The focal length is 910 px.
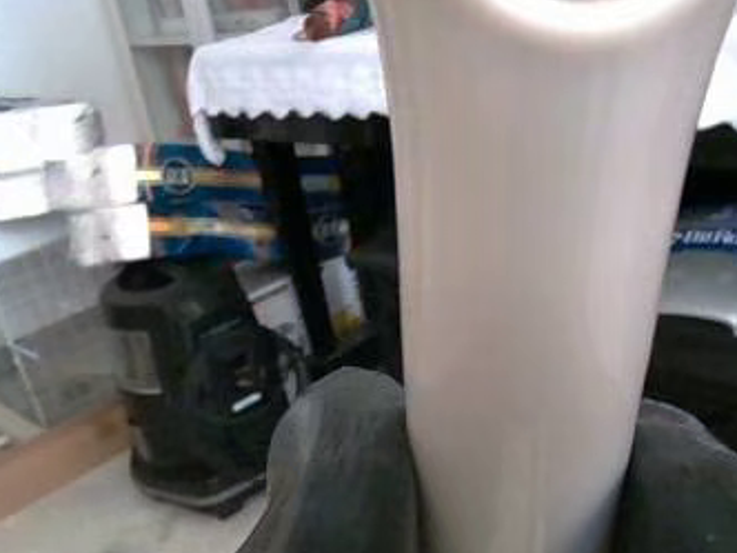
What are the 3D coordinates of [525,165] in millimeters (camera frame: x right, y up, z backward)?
(11, 8, -64)

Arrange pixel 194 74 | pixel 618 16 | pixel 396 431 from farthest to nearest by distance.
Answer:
pixel 194 74 > pixel 396 431 > pixel 618 16

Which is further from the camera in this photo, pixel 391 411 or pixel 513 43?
pixel 391 411

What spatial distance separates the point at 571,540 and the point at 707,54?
43mm

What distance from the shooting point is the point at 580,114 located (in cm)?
6.2

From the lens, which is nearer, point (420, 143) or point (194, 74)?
point (420, 143)

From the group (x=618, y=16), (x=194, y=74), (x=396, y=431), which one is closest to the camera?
(x=618, y=16)

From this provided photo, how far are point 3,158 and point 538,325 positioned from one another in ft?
5.493

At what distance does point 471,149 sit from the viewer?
2.54 inches

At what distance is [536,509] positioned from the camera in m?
0.078

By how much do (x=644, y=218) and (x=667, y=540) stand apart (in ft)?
0.087

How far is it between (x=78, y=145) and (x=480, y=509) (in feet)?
5.532

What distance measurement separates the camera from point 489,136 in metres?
0.064

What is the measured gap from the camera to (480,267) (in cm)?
6.8

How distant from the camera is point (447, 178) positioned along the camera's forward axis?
0.067m

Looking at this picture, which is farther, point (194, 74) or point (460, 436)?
point (194, 74)

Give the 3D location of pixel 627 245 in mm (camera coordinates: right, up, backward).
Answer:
(19, 2, -67)

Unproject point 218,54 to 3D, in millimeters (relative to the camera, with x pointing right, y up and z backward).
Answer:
(-234, 346, -1500)

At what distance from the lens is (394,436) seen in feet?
0.283

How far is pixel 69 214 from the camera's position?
164.3 centimetres

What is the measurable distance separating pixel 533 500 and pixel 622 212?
0.089 ft

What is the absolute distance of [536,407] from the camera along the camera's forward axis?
0.073 meters
